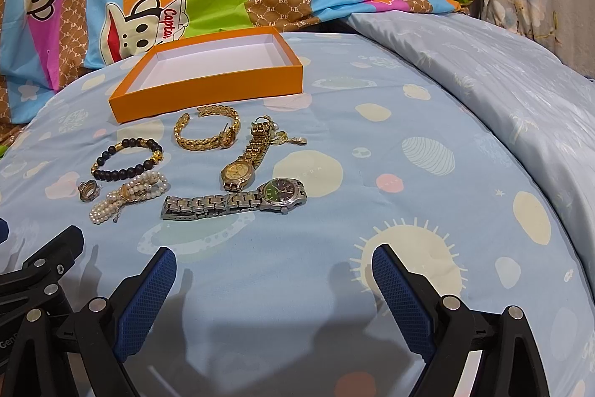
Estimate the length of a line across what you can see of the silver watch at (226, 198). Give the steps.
Physical size ≈ 8.9 cm
Edges: (163, 203), (305, 194)
Size in the image = √((305 − 163)² + (203 − 194)²) = 142 px
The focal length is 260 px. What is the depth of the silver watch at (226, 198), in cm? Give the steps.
Distance = focal length × physical size / size in the image = 260 × 8.9 / 142 = 16.3 cm
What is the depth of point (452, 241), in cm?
13.1
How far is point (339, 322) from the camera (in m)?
0.110
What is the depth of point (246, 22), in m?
0.463
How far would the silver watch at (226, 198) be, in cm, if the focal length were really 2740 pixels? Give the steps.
Distance = focal length × physical size / size in the image = 2740 × 8.9 / 142 = 171.7 cm
